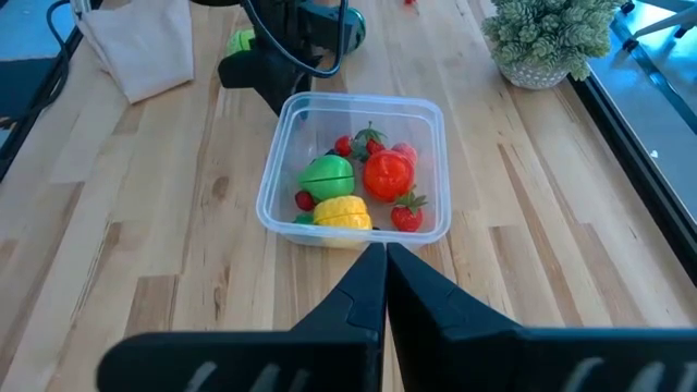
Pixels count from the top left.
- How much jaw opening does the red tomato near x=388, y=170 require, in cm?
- 5.2cm
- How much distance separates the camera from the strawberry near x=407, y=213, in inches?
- 14.1in
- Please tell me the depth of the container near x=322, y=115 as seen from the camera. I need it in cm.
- 39.8cm
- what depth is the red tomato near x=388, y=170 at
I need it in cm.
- 36.1cm
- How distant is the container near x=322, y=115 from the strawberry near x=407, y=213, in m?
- 0.146m
